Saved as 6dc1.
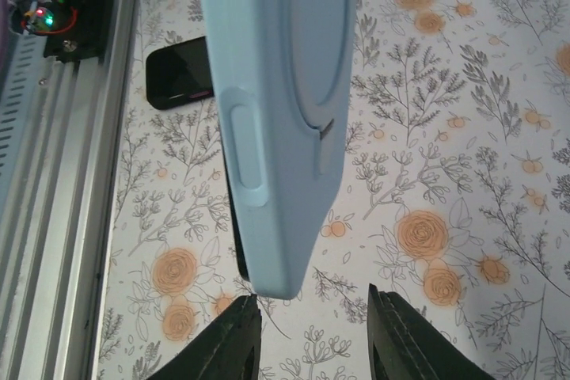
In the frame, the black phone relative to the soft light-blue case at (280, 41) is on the left.
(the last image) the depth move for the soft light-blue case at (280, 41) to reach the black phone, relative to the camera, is farther
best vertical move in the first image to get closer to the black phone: up
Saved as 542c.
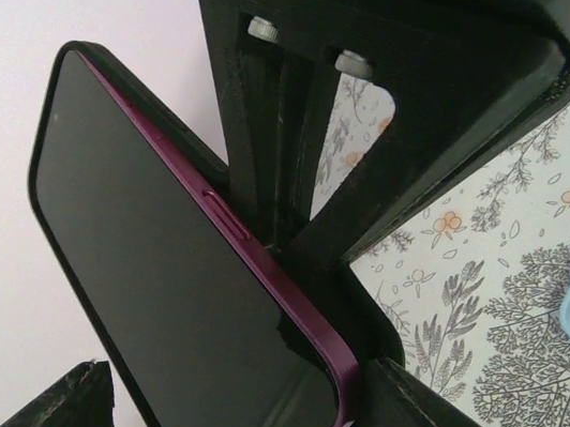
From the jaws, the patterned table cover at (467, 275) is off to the right as seen in the photo.
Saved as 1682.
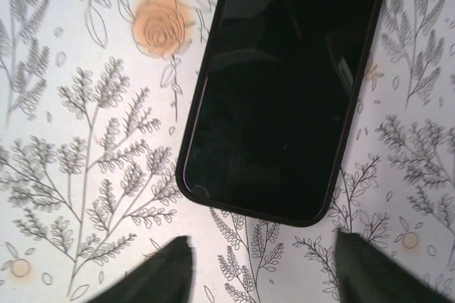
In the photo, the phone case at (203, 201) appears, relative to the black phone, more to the left.
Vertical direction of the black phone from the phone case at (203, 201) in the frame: up
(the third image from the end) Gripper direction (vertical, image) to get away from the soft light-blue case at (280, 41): down.
